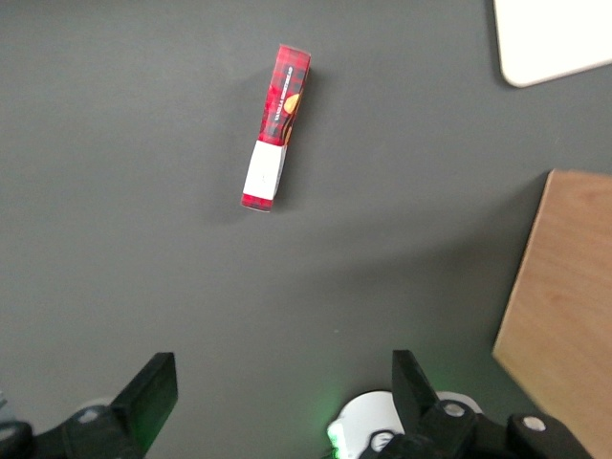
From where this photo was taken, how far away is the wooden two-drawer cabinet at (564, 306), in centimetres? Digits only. 52.4
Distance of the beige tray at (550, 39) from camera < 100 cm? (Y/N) Y
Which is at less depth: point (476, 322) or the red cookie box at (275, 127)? red cookie box at (275, 127)
